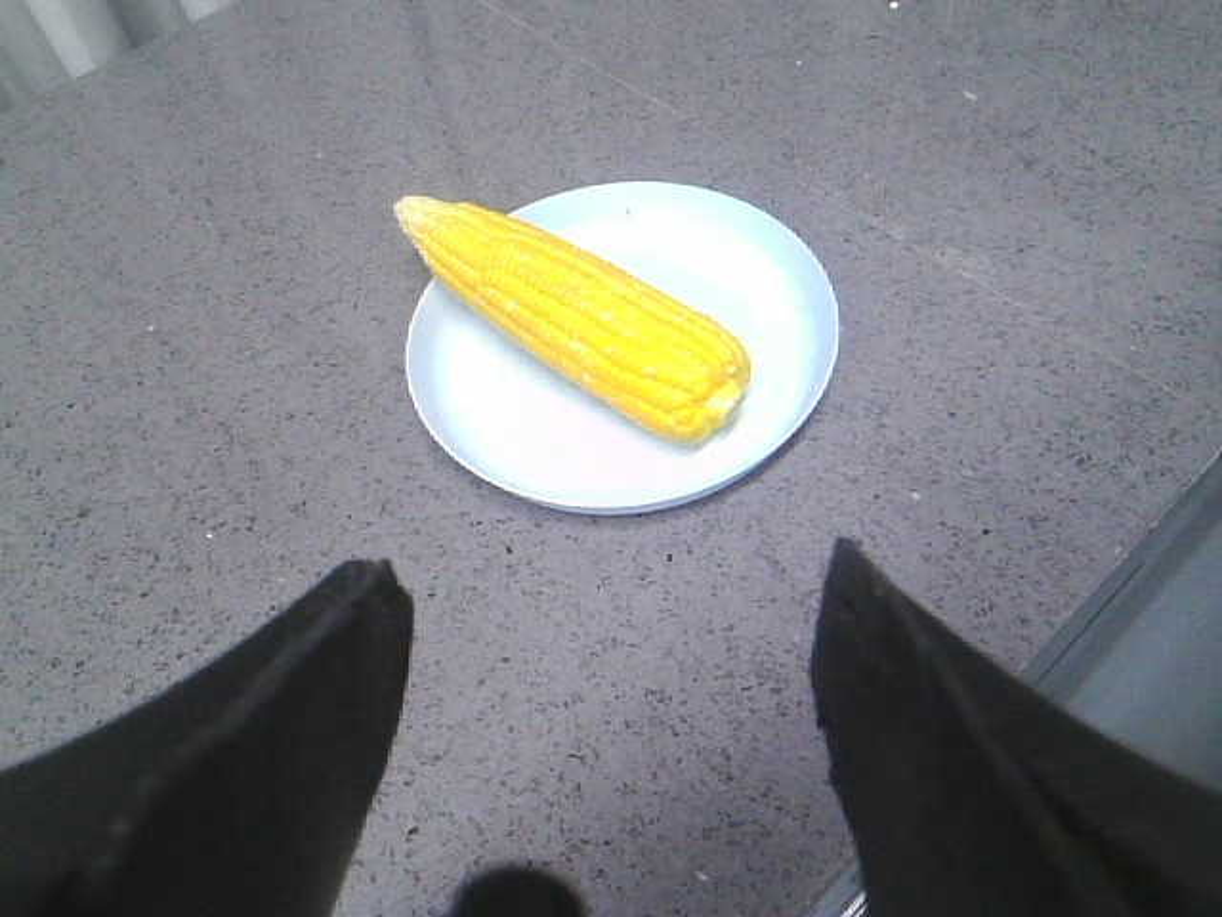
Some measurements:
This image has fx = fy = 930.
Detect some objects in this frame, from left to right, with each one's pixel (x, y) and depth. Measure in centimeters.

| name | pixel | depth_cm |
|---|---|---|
| white plate | [512, 421] | 39.1 |
| yellow corn cob | [663, 363] | 35.3 |

